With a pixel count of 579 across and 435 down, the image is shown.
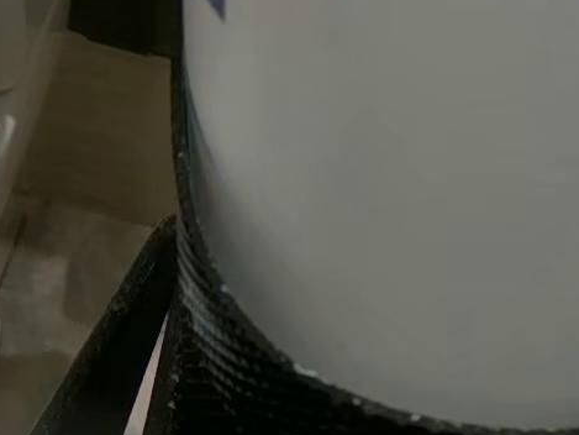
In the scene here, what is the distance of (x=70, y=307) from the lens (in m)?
0.844

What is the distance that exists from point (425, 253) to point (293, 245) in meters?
0.010

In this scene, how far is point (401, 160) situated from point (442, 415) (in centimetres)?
2.3

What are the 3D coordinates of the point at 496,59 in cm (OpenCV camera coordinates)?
(1.2, -0.9, 4.5)

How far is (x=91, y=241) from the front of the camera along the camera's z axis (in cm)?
90.1

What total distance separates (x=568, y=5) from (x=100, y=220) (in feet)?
2.985

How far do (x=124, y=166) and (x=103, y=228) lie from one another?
0.127 m

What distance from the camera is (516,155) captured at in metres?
0.048

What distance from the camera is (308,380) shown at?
0.206 ft

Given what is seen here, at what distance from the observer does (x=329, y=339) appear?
6.1 centimetres

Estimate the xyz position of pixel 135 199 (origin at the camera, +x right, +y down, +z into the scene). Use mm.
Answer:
(-168, -18, 855)

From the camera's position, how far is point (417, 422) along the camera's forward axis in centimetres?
6.1

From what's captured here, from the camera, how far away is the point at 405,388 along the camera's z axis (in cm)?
6.1

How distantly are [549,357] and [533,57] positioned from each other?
0.024m

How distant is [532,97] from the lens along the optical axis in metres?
0.046

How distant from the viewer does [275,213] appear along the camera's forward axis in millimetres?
58

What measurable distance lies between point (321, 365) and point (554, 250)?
2.1 cm

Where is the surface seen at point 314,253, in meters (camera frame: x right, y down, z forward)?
(0.002, 0.003, 0.058)
